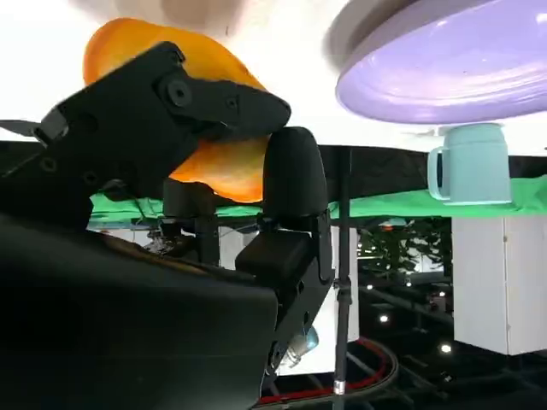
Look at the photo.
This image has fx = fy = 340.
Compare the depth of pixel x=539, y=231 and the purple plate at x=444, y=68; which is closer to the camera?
the purple plate at x=444, y=68
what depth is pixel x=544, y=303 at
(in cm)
about 215 centimetres
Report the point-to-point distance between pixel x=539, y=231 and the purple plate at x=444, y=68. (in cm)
about 252 centimetres
